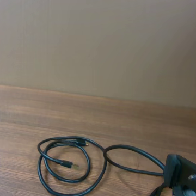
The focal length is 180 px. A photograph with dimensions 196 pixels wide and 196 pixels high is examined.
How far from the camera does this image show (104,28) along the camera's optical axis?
1.795ft

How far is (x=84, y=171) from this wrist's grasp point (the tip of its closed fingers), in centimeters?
25.2

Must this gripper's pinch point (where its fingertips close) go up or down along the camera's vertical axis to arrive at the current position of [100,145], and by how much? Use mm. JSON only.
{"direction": "down", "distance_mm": 69}

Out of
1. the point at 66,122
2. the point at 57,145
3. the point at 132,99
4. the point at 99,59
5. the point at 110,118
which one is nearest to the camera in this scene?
the point at 57,145

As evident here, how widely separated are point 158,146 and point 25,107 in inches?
14.84

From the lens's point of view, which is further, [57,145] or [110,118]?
[110,118]

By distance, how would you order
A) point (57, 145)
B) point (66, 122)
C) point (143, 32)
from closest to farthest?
point (57, 145) → point (66, 122) → point (143, 32)

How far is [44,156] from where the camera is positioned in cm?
31.1

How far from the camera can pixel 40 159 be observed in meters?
0.320

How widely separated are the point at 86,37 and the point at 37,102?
0.259m

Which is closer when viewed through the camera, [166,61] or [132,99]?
[166,61]

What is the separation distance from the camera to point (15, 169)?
1.004ft

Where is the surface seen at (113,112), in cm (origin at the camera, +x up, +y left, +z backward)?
(-4.4, -4.6, -54.4)

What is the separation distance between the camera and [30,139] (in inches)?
15.18

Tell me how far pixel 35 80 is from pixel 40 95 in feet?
0.240

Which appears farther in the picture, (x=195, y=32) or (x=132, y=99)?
(x=132, y=99)

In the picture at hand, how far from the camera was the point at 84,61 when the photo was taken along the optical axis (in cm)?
59.4

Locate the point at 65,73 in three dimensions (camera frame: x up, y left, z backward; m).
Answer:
(0.087, 0.117, -0.614)

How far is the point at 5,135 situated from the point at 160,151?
35.2cm

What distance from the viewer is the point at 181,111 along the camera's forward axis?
601mm

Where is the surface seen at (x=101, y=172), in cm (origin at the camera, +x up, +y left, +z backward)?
(-13.5, -0.6, -32.2)

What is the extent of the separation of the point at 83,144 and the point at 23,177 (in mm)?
138

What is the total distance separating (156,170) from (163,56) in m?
0.365

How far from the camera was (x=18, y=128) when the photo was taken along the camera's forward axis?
16.26 inches

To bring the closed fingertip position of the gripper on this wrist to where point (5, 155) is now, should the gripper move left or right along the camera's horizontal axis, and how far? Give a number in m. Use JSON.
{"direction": "left", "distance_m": 0.173}

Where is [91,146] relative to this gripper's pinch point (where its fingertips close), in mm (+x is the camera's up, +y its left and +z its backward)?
(-71, 7, -294)

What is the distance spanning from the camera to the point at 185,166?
0.084m
